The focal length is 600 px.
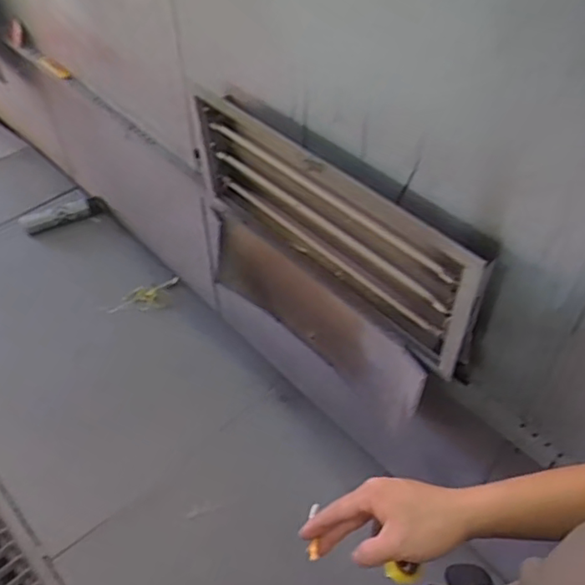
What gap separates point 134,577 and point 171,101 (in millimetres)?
1120

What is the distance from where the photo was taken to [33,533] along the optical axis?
1505 millimetres

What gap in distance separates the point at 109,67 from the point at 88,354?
0.852 m

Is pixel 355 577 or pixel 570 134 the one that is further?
pixel 355 577

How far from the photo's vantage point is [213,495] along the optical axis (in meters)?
1.740

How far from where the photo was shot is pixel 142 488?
1722 mm

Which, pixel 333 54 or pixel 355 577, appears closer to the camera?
pixel 333 54

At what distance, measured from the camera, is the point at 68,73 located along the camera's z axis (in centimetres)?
170.5

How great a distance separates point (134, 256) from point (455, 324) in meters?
1.487

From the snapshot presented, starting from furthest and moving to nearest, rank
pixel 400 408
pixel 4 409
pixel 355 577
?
pixel 4 409 > pixel 355 577 > pixel 400 408

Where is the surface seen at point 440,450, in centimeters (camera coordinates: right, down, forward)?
(36.0, 38.2, 145.2)

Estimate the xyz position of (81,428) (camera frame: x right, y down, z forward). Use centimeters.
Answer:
(-62.1, 40.0, 176.0)

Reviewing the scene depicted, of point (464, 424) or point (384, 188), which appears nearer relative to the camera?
point (384, 188)

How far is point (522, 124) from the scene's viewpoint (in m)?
0.863

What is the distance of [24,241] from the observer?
205.6 centimetres

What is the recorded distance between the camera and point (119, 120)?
5.274ft

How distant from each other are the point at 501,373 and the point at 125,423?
117.0 cm

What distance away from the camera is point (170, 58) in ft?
4.093

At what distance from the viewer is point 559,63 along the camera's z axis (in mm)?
729

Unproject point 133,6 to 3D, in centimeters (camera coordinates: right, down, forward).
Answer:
(-32.7, -58.8, 122.8)

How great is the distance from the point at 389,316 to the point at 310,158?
12.68 inches

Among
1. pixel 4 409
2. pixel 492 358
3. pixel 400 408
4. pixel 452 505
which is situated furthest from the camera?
pixel 4 409

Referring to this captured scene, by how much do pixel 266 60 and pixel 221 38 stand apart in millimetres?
105
